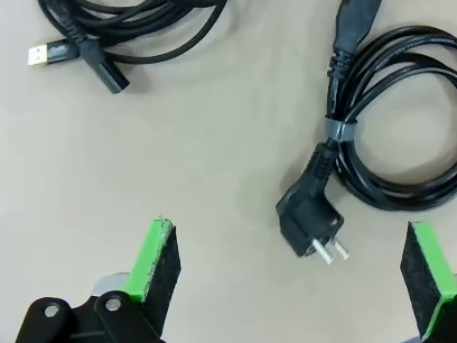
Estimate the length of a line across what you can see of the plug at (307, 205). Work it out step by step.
True span ≈ 3.3 cm
Opposite edges: (276, 209), (330, 203)
Span in the image = sqrt((330 - 276)^2 + (209 - 203)^2) = 54 px
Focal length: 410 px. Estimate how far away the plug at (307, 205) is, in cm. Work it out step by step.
Distance = focal length * true span / span in the image = 410 * 3.3 / 54 = 25.1 cm
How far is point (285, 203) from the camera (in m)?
0.248
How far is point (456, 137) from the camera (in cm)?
27.5
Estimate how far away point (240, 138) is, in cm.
25.6
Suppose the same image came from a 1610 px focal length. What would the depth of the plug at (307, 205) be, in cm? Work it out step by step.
Distance = focal length * true span / span in the image = 1610 * 3.3 / 54 = 98.4 cm
